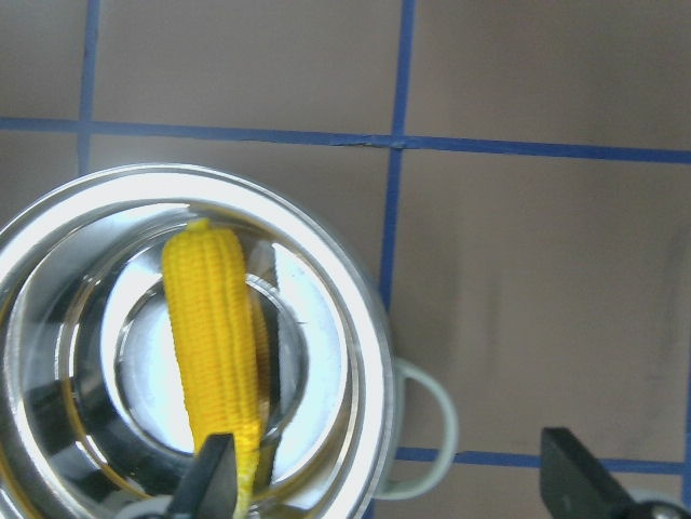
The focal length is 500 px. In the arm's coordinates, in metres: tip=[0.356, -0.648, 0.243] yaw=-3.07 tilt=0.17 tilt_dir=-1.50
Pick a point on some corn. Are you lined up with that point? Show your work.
Corn: at (214, 324)
Going straight down, the gripper lands at: (372, 383)
Error right in the picture ≈ -0.094 m
Error up in the picture ≈ 0.031 m
Picture right, in the arm's axes = (cos(yaw), sin(yaw)) = (cos(-3.07), sin(-3.07)) = (-0.997, -0.072)
Picture up, in the arm's axes = (-sin(yaw), cos(yaw)) = (0.072, -0.997)
Move = error right × picture right + error up × picture up = -0.094 × (-0.997, -0.072) + 0.031 × (0.072, -0.997) = (0.096, -0.024) m
Goal = tip + move = (0.356, -0.648) + (0.096, -0.024) = (0.452, -0.672) m
Length of the move = √(0.096² + (-0.024)²) = 0.099 m
Lined up (within 0.02 m)? 0.099 ≥ 0.02, so no
